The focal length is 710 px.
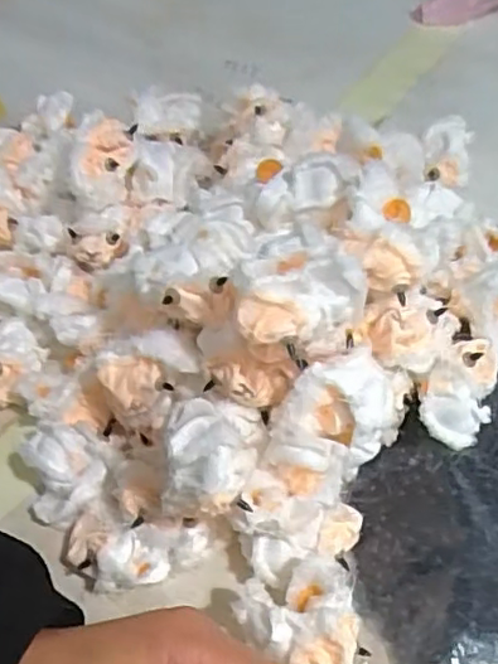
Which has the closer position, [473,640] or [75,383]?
[473,640]

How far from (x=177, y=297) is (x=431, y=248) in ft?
0.43

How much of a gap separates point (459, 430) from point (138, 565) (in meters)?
0.19

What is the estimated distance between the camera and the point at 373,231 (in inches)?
14.57

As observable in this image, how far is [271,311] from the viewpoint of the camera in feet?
1.11

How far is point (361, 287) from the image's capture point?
0.34 m

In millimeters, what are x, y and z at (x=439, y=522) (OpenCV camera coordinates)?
(101, 102, 374)

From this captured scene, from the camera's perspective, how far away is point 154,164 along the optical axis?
48.0 centimetres

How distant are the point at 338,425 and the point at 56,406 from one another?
167mm

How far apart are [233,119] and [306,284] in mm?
248

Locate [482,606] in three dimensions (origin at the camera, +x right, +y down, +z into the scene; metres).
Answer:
(0.117, 0.138, 0.349)

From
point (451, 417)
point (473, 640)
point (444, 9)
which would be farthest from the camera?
point (444, 9)

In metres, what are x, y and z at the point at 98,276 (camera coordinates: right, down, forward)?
(-0.097, -0.034, 0.459)

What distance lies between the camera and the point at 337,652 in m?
0.32

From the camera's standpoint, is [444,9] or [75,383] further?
[444,9]

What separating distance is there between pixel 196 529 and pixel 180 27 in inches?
21.61

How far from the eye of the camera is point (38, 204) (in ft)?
1.67

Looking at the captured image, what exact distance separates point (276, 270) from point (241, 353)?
2.37 inches

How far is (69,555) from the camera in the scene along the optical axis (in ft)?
1.18

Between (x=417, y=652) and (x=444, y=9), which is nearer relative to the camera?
(x=417, y=652)

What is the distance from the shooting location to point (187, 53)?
2.298ft

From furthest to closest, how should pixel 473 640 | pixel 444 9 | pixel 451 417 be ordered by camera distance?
pixel 444 9 → pixel 451 417 → pixel 473 640

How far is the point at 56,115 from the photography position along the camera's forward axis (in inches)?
21.97
